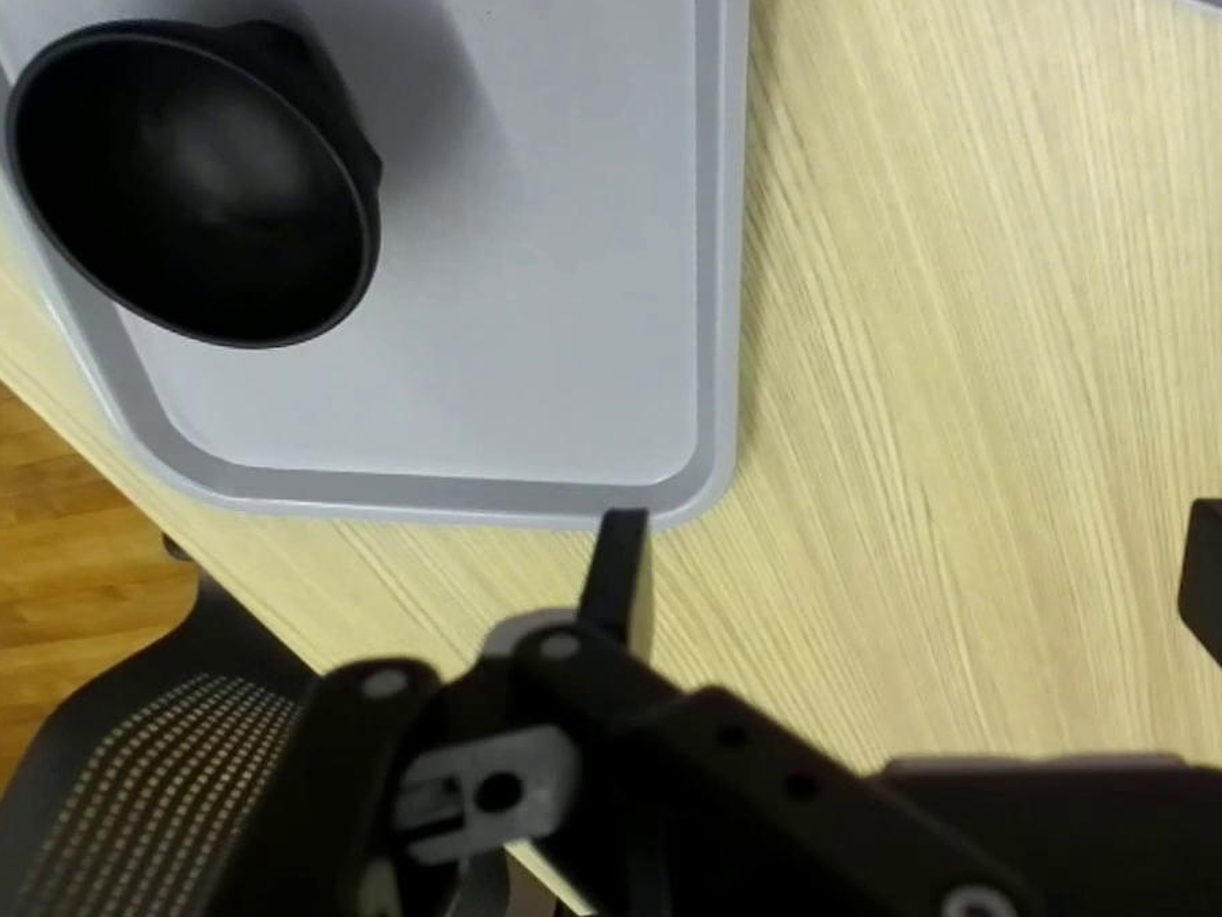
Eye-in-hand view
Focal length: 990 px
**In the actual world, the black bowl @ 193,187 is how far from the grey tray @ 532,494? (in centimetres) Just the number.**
20.7

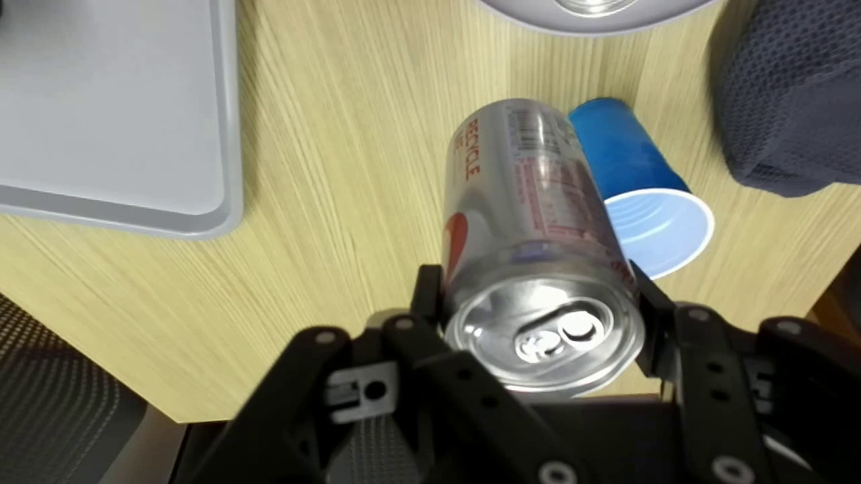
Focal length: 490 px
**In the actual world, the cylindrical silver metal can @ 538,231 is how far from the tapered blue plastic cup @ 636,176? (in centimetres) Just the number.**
18.3

